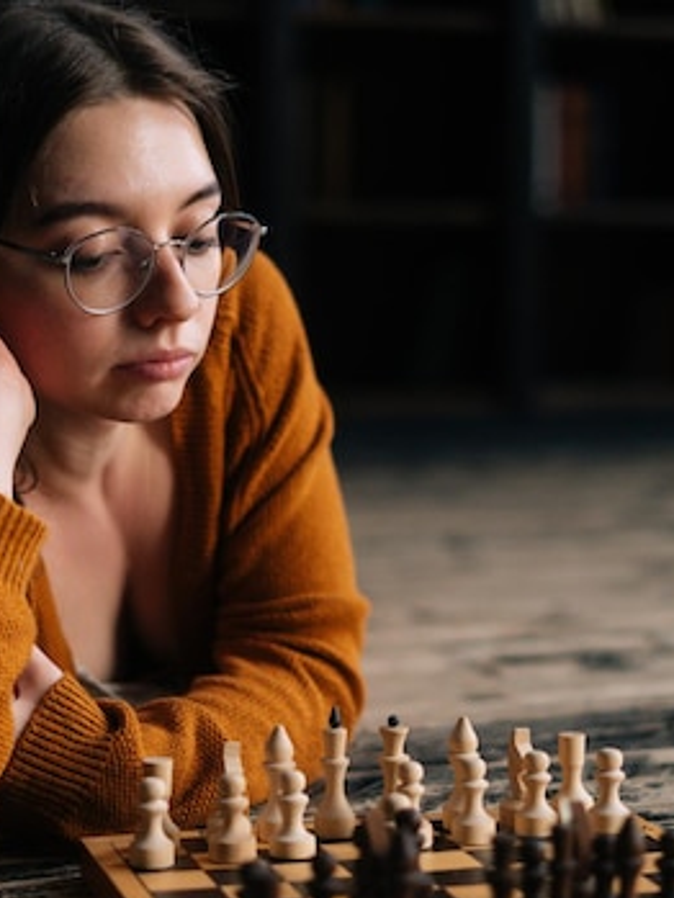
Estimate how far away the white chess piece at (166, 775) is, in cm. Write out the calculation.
Edges: (162, 755), (171, 838)
Physical span ≈ 6.0 cm
Span in pixels = √((171 - 162)² + (838 - 755)²) = 83 px
Focal length ≈ 1940 px
Depth = focal length × physical span / span in pixels = 1940 × 6.0 / 83 = 140.2 cm
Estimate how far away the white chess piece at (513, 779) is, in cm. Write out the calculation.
Edges: (522, 726), (507, 831)
Physical span ≈ 8.2 cm
Span in pixels = √((522 - 507)² + (831 - 726)²) = 106 px
Depth = focal length × physical span / span in pixels = 1940 × 8.2 / 106 = 150.1 cm
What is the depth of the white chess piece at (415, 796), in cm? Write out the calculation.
Edges: (406, 754), (422, 849)
Physical span ≈ 7.2 cm
Span in pixels = √((422 - 406)² + (849 - 754)²) = 96 px
Depth = focal length × physical span / span in pixels = 1940 × 7.2 / 96 = 145.5 cm
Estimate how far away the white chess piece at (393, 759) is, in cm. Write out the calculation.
Edges: (392, 714), (392, 792)
Physical span ≈ 6.1 cm
Span in pixels = 792 - 714 = 78 px
Depth = focal length × physical span / span in pixels = 1940 × 6.1 / 78 = 151.7 cm
